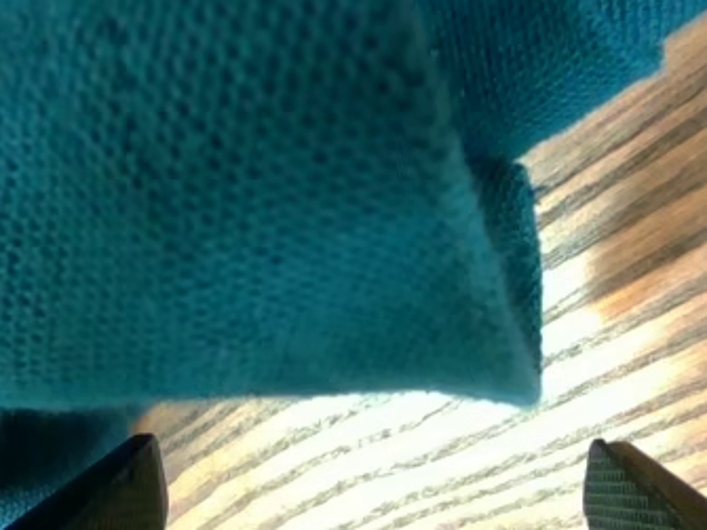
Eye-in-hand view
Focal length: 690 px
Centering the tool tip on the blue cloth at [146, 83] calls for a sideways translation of 2.0cm left.
